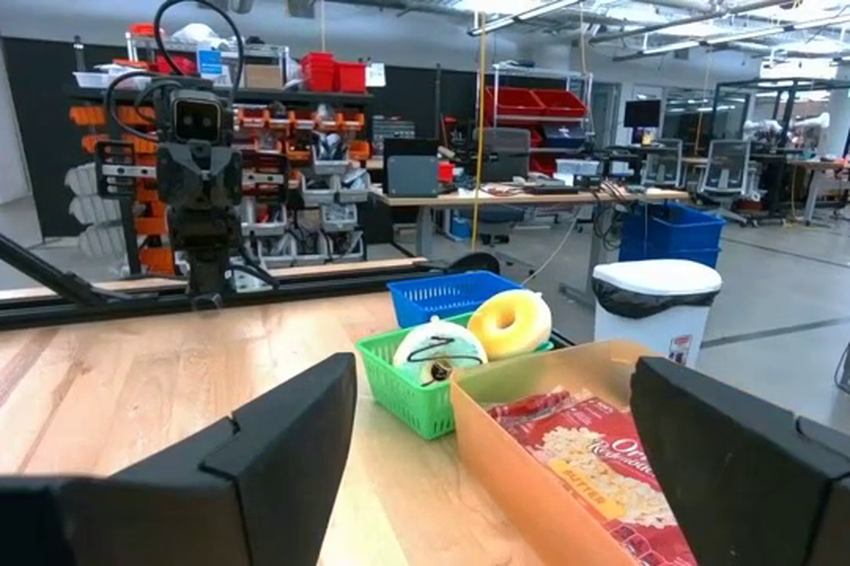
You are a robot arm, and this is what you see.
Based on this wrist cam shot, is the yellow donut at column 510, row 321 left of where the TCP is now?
Nope
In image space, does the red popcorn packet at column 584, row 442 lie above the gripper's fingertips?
Nope
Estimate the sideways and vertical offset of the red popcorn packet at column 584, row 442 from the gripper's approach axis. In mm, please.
Right 91 mm, down 175 mm
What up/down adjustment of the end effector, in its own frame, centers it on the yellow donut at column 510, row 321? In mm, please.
Down 146 mm
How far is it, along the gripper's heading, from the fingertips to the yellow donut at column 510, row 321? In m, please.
0.346 m
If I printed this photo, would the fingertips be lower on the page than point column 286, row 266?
Yep
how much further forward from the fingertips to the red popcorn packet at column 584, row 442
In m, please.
0.204 m
